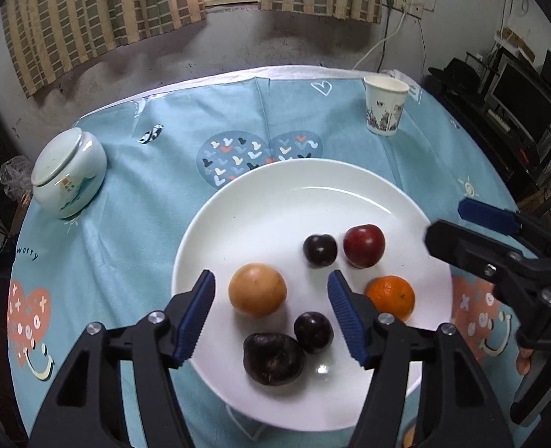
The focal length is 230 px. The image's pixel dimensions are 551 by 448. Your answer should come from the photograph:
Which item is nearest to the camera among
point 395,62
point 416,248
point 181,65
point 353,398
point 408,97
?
point 353,398

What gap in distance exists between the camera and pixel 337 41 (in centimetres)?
70.2

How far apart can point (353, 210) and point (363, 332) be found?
0.17 metres

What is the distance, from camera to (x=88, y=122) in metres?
0.34

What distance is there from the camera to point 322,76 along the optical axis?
389 mm

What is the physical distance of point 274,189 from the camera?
0.23 meters

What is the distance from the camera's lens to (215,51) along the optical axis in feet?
2.22

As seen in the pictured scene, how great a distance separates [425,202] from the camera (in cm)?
24.7

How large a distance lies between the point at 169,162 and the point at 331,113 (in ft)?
0.84

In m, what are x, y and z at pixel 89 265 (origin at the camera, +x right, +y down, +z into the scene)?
(-0.216, 0.052, 0.195)

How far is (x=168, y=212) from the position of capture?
236 mm

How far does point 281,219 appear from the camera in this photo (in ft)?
0.75

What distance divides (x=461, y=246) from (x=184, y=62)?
99.0cm

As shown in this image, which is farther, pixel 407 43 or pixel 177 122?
pixel 407 43

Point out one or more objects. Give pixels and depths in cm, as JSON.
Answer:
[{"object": "white plate", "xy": [270, 187], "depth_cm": 23.0}, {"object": "red plum", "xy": [364, 246], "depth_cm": 17.8}, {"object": "large dark plum", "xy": [273, 357], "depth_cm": 14.4}, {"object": "paper cup", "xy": [385, 105], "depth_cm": 26.6}, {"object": "small dark plum", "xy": [320, 250], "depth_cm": 19.0}, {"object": "pale orange fruit", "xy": [257, 290], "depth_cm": 16.3}]

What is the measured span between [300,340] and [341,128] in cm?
28.9

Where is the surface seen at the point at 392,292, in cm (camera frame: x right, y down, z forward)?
(9.3, 5.5, 15.9)

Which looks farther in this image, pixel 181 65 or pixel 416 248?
pixel 181 65
